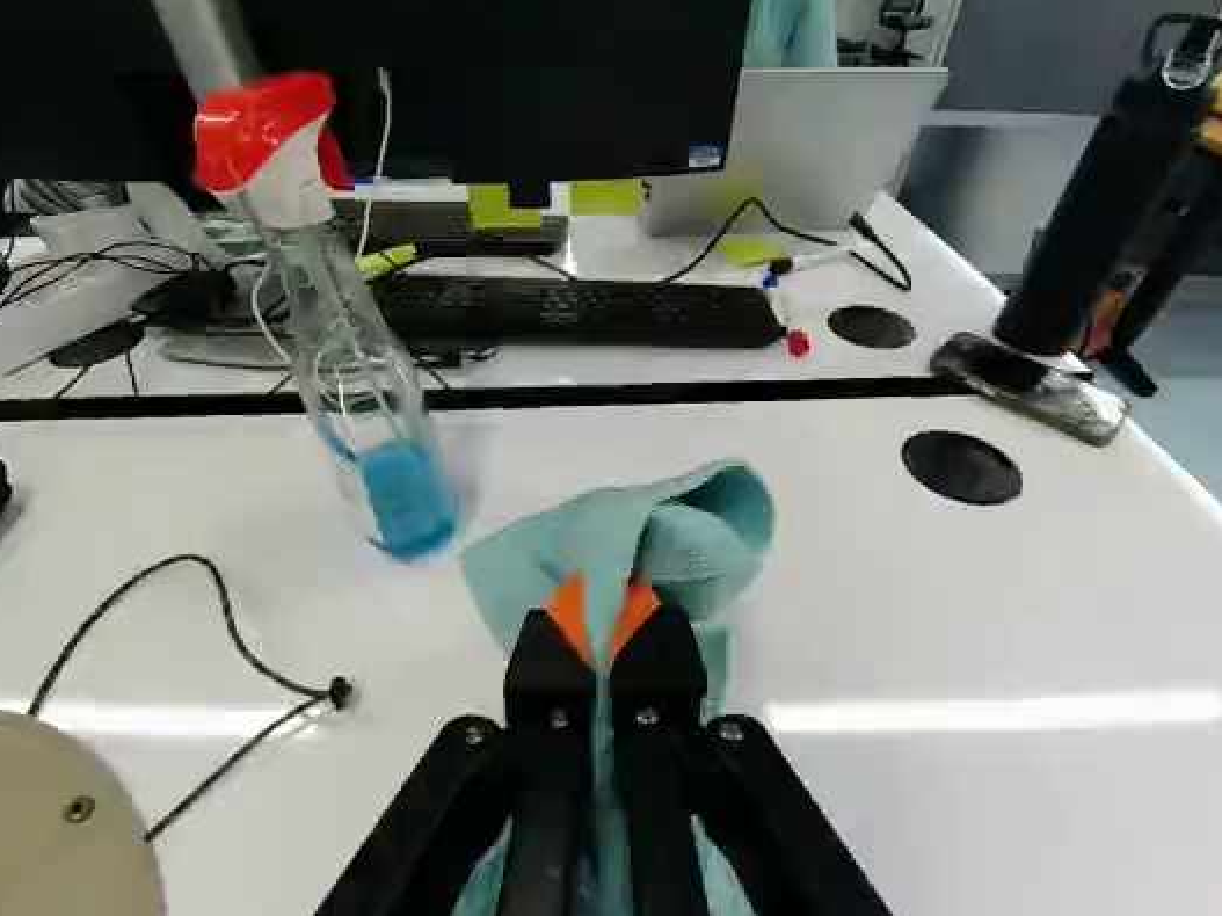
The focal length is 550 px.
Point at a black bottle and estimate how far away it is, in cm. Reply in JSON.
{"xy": [1151, 121], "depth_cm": 42.2}
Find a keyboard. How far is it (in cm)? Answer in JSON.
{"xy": [434, 311], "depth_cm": 55.9}
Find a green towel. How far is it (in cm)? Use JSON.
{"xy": [694, 534], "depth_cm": 16.7}
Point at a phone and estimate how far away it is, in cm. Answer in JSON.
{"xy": [1007, 376], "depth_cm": 52.4}
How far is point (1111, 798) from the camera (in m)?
0.280
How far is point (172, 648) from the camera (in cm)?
33.8
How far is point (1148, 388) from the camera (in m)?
1.837
